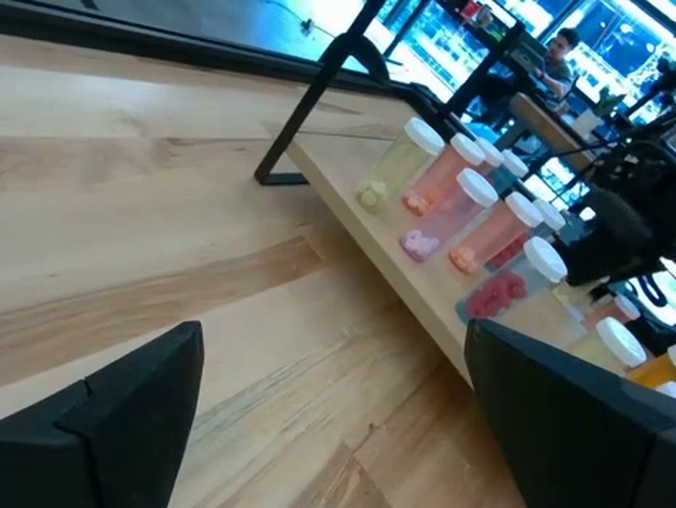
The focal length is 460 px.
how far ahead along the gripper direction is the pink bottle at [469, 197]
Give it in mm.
169 mm.
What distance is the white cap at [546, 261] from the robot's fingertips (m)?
0.191 m.
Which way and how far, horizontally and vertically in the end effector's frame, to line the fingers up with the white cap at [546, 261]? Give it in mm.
Right by 128 mm, then down by 30 mm.
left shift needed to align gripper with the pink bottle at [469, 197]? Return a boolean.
False
